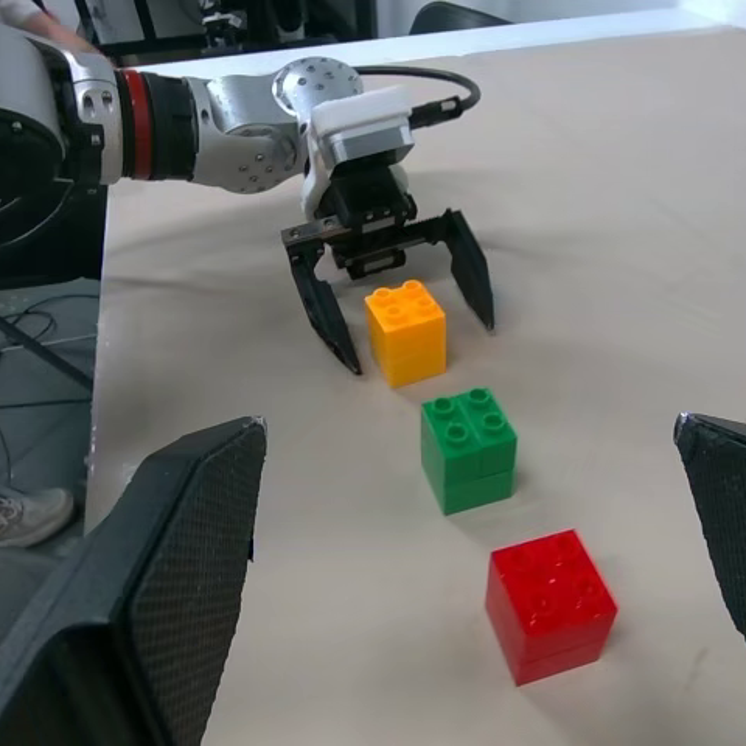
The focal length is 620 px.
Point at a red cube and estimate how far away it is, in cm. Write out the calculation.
Location: (550, 605)
Edge pixels: (529, 541), (572, 669)
Span in pixels = sqrt((572 - 529)^2 + (669 - 541)^2) = 135 px
Physical span ≈ 4.5 cm
Distance = focal length * physical span / span in pixels = 620 * 4.5 / 135 = 20.7 cm
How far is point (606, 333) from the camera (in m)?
0.34
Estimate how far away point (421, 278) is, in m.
0.38
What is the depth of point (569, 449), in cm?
28.1
